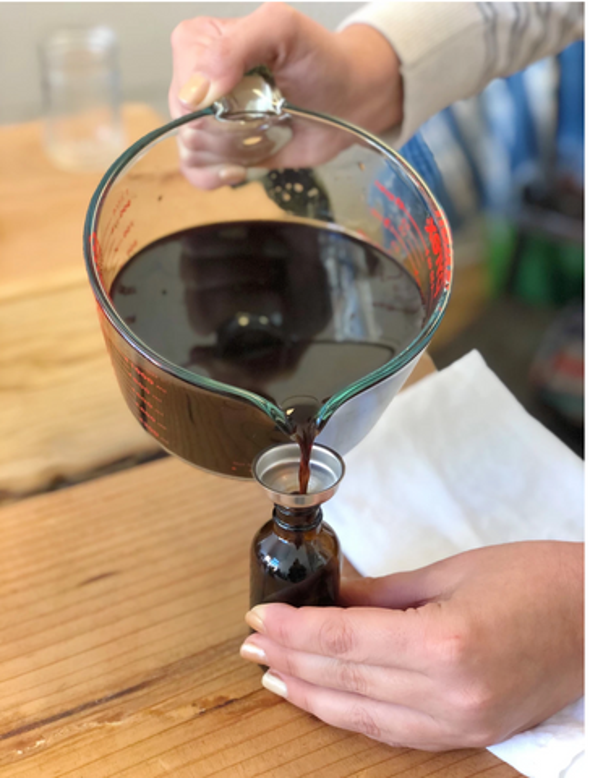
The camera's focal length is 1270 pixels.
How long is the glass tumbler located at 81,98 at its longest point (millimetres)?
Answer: 103 mm.
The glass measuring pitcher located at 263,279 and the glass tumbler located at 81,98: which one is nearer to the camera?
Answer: The glass measuring pitcher.
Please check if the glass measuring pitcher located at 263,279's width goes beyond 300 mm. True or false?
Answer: False.
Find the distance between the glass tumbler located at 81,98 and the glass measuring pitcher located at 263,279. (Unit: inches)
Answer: 16.3 in.
